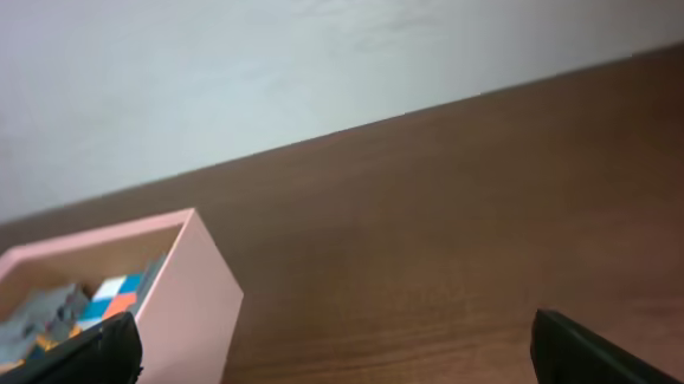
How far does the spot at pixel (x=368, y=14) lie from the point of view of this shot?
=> 21.1 inches
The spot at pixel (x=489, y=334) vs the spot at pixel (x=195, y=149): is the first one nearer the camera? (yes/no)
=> yes
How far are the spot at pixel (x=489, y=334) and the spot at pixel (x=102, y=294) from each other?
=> 12.4 inches
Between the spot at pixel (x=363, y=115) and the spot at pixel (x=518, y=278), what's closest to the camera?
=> the spot at pixel (x=518, y=278)
